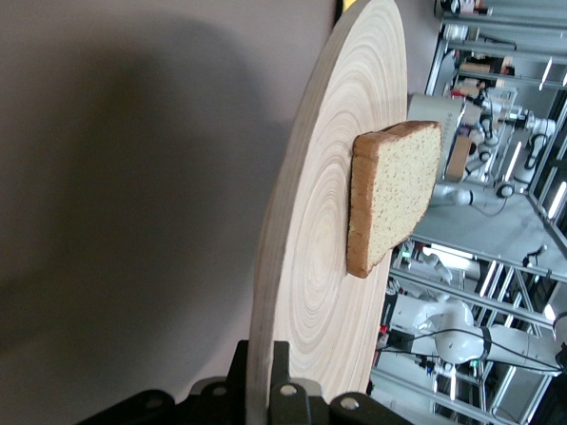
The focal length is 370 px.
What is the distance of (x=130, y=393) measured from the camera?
0.268 m

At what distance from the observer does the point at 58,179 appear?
0.177 m

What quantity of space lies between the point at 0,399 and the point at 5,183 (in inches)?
4.21

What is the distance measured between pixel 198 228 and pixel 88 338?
11.3 centimetres

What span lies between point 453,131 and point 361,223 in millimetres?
1025

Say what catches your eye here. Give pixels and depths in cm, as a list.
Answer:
- plate (310, 276): 20.6 cm
- bread (392, 195): 26.8 cm

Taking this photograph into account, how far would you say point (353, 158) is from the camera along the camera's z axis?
0.235 metres

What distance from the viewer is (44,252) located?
178mm

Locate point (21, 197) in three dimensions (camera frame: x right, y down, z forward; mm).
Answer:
(-116, -7, 162)

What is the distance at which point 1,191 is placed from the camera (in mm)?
154

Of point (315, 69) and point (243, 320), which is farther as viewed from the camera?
point (243, 320)

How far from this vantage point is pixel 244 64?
11.88 inches

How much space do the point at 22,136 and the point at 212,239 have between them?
182 mm

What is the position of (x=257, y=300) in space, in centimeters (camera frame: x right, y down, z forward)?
(-0.8, 2.8, 11.7)

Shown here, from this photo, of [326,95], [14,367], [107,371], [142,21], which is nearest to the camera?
[326,95]

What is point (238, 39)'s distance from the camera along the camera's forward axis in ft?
0.935

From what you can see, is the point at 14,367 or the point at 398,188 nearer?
the point at 14,367

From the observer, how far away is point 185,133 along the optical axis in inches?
10.02
